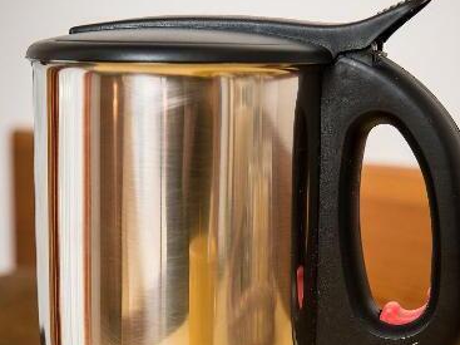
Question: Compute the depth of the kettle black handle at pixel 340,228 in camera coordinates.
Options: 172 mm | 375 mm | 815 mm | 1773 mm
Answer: 815 mm

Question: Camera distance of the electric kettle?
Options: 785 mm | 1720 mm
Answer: 785 mm

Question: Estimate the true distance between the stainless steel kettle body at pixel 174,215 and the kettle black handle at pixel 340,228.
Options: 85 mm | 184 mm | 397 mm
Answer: 85 mm

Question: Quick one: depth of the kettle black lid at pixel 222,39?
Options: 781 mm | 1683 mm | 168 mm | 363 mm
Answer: 781 mm

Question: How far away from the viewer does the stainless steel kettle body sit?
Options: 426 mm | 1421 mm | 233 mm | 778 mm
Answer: 778 mm

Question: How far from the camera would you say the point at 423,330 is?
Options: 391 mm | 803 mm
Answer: 803 mm

